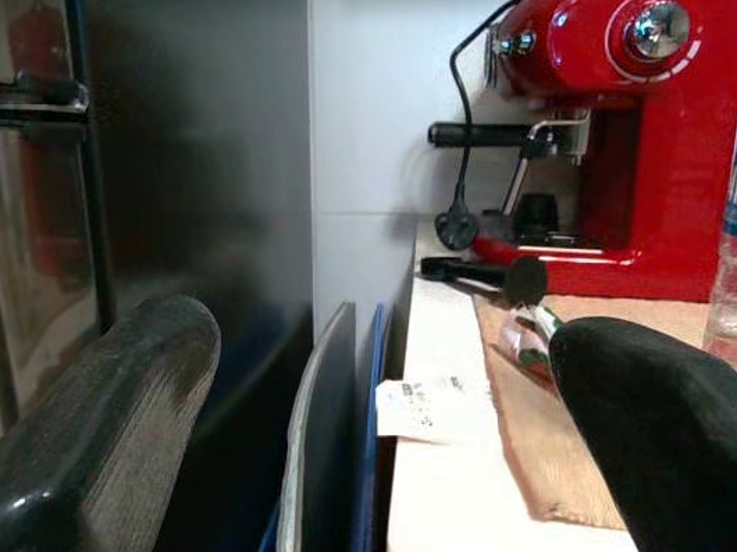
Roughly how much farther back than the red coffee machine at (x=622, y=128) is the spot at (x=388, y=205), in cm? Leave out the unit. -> 22.3
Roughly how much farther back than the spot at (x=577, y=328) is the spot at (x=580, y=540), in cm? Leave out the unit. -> 11.4
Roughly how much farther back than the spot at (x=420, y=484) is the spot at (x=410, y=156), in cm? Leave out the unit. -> 52.8
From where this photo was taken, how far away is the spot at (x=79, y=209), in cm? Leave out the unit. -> 22.3
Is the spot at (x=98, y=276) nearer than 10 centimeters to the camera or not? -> Nope.
